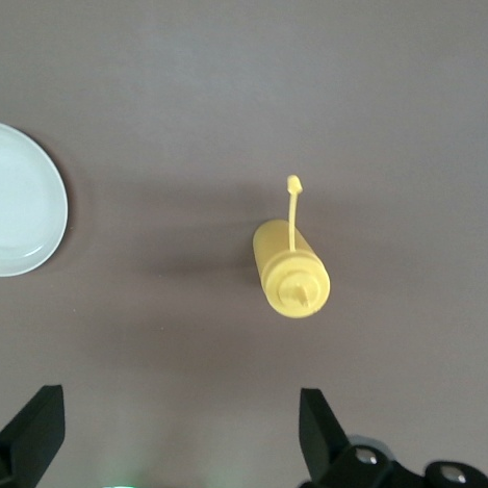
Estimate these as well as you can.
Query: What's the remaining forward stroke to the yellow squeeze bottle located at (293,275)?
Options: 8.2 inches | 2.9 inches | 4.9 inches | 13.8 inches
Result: 8.2 inches
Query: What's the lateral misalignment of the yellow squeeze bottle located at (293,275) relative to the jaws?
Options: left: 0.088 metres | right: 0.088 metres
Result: right: 0.088 metres
